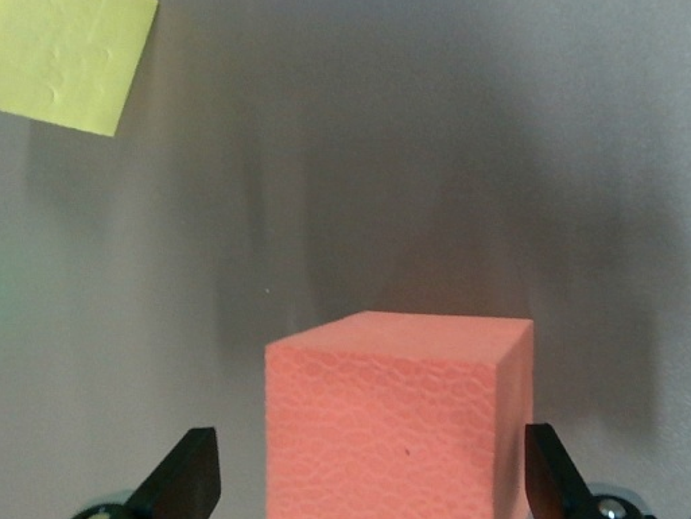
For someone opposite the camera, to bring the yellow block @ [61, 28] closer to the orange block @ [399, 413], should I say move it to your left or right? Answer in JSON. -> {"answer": "left"}
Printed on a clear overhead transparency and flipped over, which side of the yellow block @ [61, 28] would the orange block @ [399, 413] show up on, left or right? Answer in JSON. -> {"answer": "left"}
